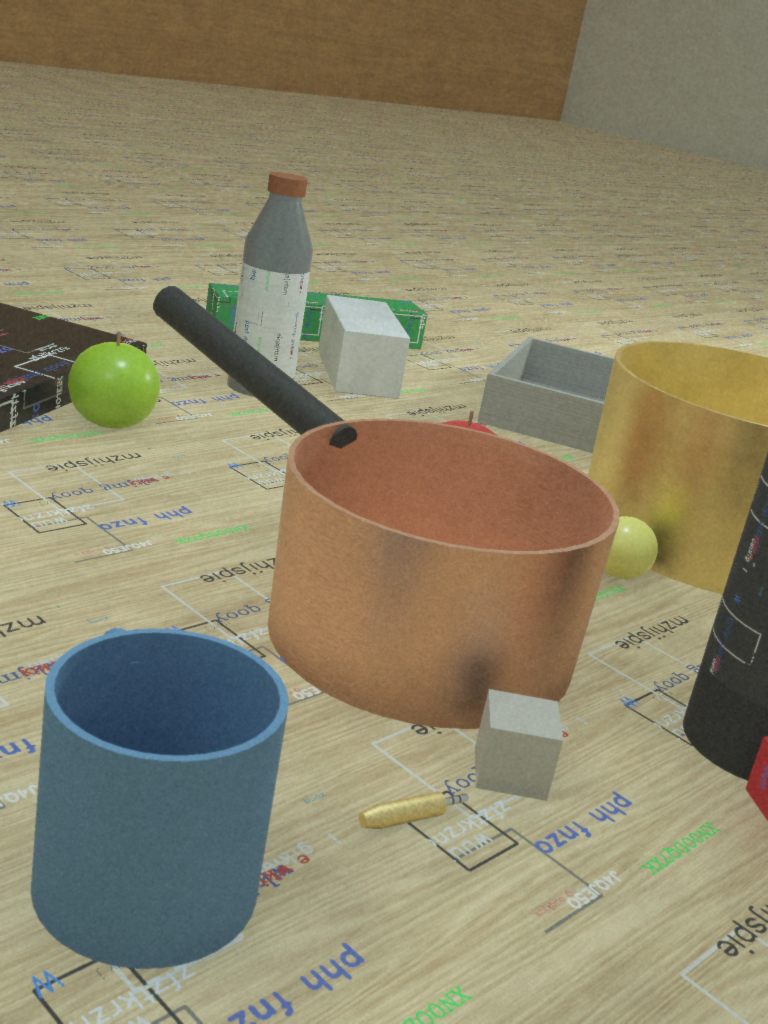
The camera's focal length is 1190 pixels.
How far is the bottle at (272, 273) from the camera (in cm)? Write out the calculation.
Physical span ~ 5.3 cm
Edges: (241, 269), (308, 278)
Span in the image = sqrt((308 - 241)**2 + (278 - 269)**2) = 68 px
Depth = focal length * physical span / span in the image = 1190 * 5.3 / 68 = 92.8 cm
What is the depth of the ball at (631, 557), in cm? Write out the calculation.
Physical span ~ 3.7 cm
Edges: (626, 578), (642, 521)
Span in the image = sqrt((642 - 626)**2 + (578 - 521)**2) = 59 px
Depth = focal length * physical span / span in the image = 1190 * 3.7 / 59 = 74.6 cm
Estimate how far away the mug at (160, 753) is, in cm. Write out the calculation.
Physical span ~ 11.6 cm
Edges: (141, 968), (172, 629)
Span in the image = sqrt((172 - 141)**2 + (968 - 629)**2) = 340 px
Depth = focal length * physical span / span in the image = 1190 * 11.6 / 340 = 40.6 cm
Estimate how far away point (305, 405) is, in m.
0.663
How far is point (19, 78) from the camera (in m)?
2.841
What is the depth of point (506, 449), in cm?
67.6
